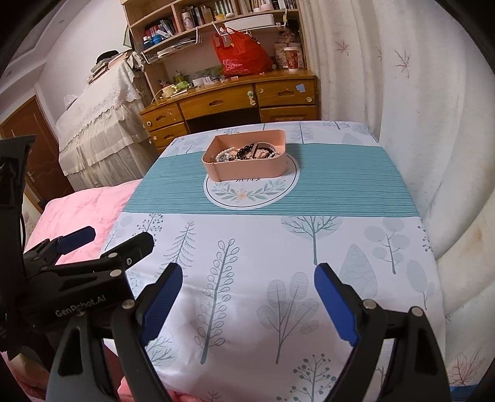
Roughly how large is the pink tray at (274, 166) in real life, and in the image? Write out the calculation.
Real size ≈ 18.9 cm
Opposite edges: (201, 159), (285, 152)
Apparent size = √((285 − 201)² + (159 − 152)²) = 84 px
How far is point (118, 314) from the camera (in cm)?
6.1
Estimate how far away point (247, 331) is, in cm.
20.0
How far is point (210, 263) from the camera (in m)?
0.274
